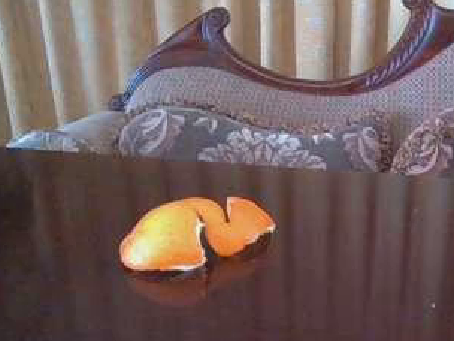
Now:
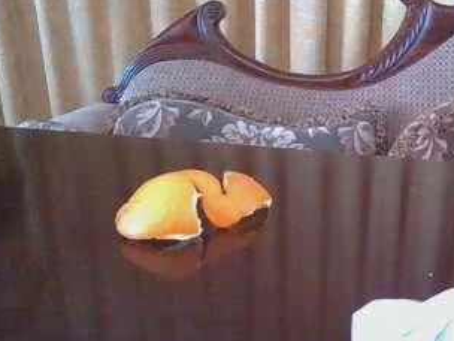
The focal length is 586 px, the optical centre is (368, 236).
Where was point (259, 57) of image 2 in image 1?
[264, 63]
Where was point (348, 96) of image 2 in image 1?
[353, 101]
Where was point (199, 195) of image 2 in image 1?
[202, 224]
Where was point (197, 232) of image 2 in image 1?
[201, 262]
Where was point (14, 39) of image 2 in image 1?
[20, 47]
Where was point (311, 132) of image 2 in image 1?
[316, 138]
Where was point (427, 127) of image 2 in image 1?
[432, 133]
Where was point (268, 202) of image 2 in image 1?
[271, 228]
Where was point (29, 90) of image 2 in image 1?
[35, 97]
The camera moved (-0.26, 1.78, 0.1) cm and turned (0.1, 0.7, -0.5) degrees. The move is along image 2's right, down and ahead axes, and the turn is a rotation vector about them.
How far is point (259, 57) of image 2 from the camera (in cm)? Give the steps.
Match in image 1: (264, 63)
Lens distortion: small
Corrected for the turn = (264, 63) rotated by (-0.1, -0.7, 0.5) degrees = (258, 63)
Disparity in y = 63 - 57 = 6 px, too small to triangulate
Depth by eye ≈ 219.7 cm
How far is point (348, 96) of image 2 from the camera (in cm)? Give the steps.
Match in image 1: (353, 101)
Lens distortion: small
Corrected for the turn = (353, 101) rotated by (-0.1, -0.7, 0.5) degrees = (347, 102)
Disparity in y = 102 - 96 = 6 px, too small to triangulate
Depth by eye ≈ 165.2 cm
